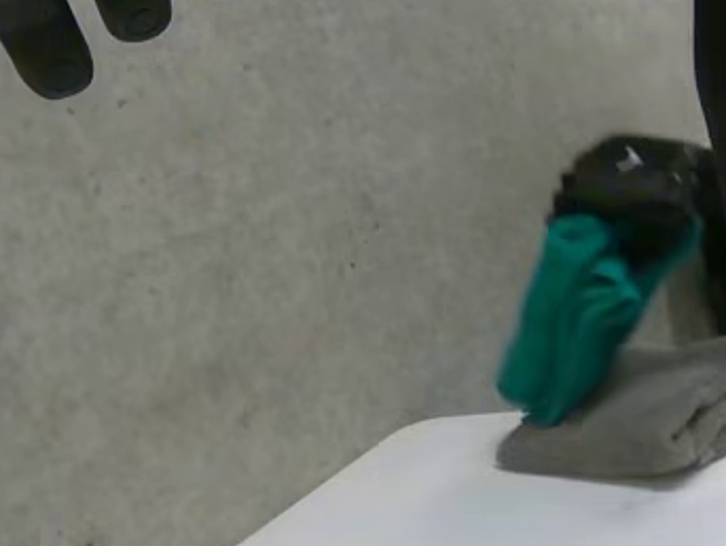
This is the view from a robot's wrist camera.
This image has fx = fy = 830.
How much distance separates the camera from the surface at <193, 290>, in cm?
The camera is 83.7 centimeters from the surface at <193, 290>.
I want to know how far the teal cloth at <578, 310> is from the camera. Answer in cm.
70.0 centimeters, roughly.
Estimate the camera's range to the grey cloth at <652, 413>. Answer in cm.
The grey cloth at <652, 413> sits about 63.0 centimeters away.
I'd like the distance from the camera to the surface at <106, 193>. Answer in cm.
Roughly 78.3 centimeters from the viewpoint.
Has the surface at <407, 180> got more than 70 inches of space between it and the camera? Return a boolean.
False
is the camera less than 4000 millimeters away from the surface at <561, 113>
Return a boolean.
True
